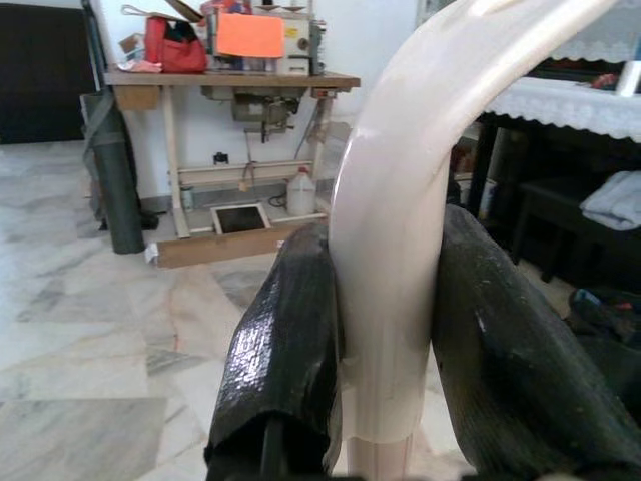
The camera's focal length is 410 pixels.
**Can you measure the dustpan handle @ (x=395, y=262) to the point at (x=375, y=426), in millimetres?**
Around 51 mm.

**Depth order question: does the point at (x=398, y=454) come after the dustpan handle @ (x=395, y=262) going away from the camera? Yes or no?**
yes

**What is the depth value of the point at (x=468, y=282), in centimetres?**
About 6.6 cm.

